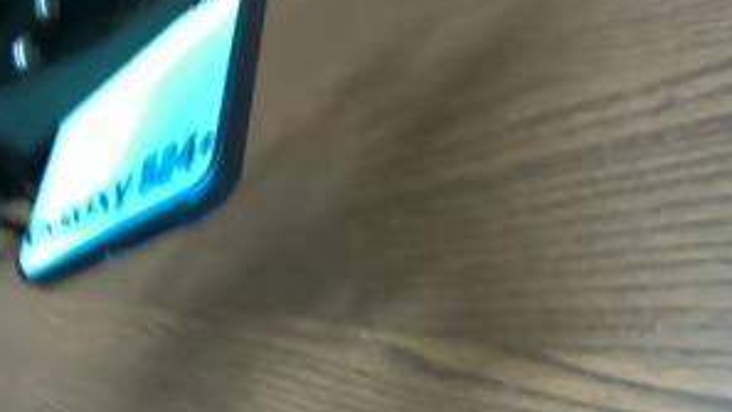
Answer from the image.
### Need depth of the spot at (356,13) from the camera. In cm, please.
46 centimeters

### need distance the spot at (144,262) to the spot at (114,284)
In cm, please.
3 centimeters

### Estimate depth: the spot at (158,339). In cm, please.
47 centimeters

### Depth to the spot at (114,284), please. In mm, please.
528 millimeters

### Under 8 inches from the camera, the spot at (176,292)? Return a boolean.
false

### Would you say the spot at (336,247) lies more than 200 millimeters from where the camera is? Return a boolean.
true

